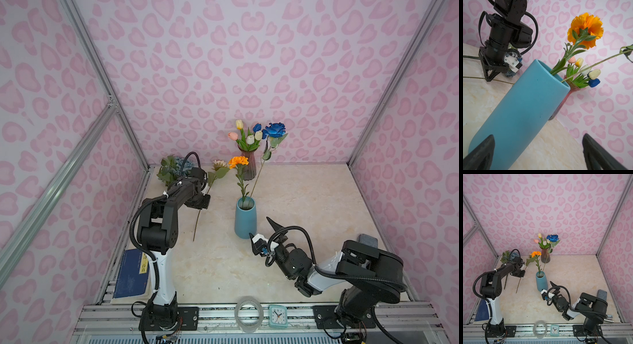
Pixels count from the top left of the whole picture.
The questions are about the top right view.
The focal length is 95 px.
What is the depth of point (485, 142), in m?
0.081
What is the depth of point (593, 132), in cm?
53.3
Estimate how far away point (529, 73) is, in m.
0.135
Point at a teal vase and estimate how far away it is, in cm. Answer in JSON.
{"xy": [520, 110], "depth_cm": 13.4}
